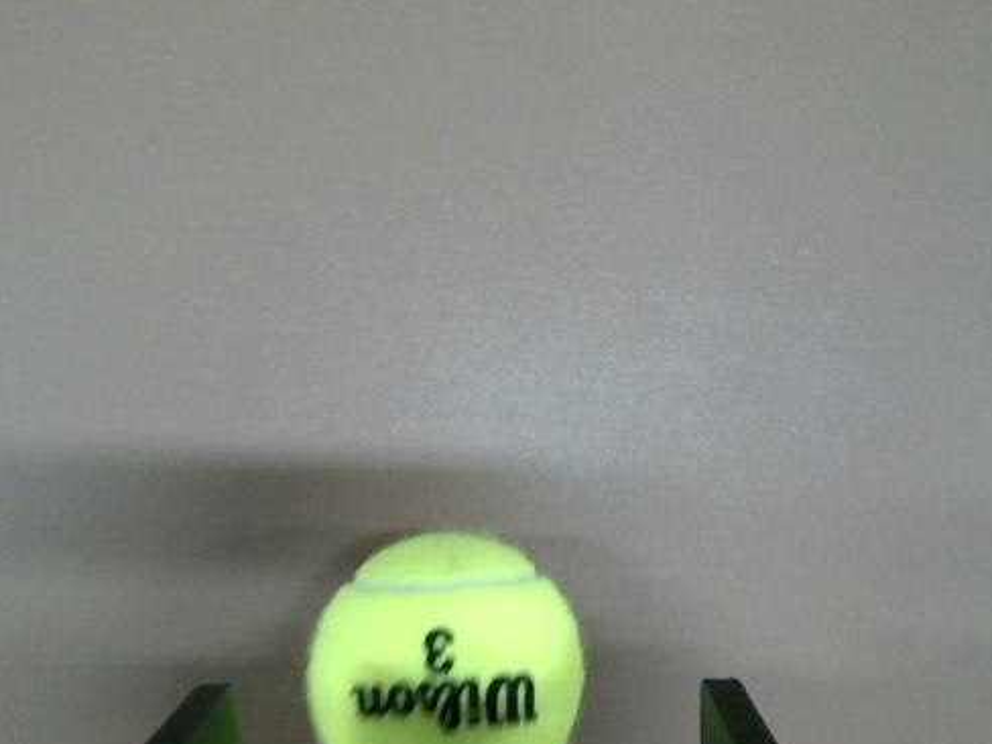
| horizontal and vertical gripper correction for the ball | 0.5 cm to the left; 0.4 cm up. |
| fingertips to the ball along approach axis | 0.5 cm. |
